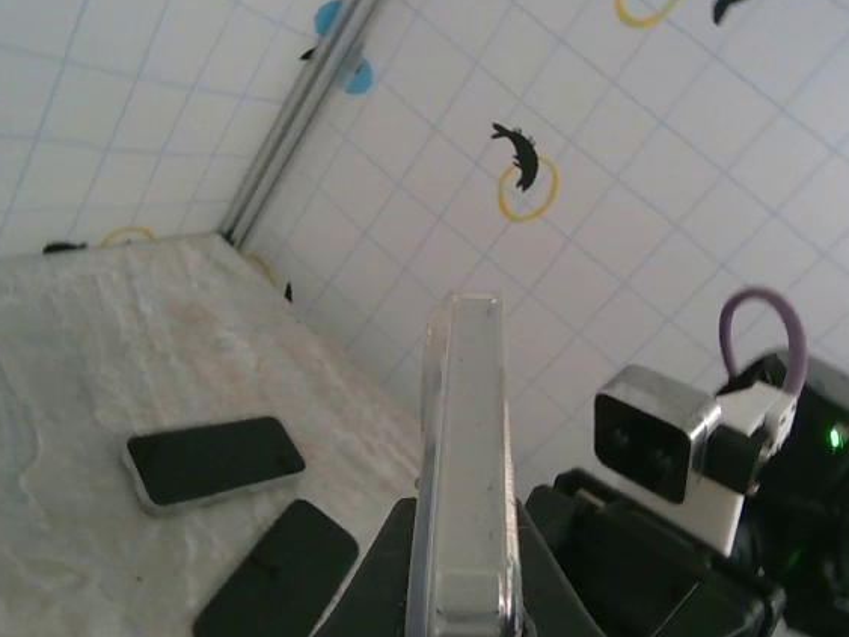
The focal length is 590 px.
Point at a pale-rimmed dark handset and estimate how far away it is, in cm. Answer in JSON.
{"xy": [214, 462], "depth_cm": 49.2}
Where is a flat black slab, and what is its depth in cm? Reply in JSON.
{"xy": [278, 587], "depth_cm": 44.6}
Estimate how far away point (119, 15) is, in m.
0.483
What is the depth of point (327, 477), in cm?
57.5
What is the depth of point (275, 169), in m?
0.776
